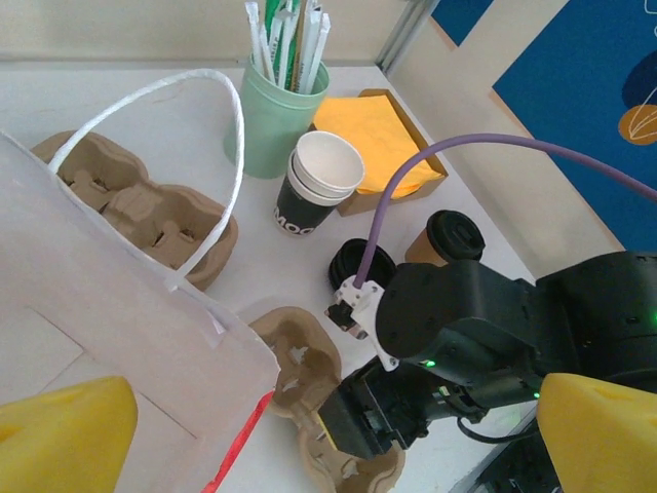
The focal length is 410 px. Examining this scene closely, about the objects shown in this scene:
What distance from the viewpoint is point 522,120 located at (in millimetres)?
749

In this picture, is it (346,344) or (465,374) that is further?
(346,344)

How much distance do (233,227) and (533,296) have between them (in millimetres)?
302

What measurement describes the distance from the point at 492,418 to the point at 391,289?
1.316 ft

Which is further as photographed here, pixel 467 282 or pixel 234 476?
pixel 234 476

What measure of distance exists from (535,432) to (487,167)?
1.678 ft

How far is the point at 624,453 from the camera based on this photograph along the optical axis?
0.222ft

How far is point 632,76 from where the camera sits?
60.7cm

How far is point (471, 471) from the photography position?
48.8 cm

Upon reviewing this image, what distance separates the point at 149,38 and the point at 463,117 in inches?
23.73

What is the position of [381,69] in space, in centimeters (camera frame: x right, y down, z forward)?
(12.2, -41.1, 93.6)

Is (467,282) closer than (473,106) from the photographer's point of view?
Yes

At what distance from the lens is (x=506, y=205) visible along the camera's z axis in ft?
2.671

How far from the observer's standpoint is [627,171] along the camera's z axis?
0.641 meters

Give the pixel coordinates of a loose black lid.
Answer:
(354, 269)

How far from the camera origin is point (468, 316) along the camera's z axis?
0.196m

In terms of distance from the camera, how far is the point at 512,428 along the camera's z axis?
0.545m

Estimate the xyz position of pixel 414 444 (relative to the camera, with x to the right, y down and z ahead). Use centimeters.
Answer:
(10.1, 23.5, 47.6)
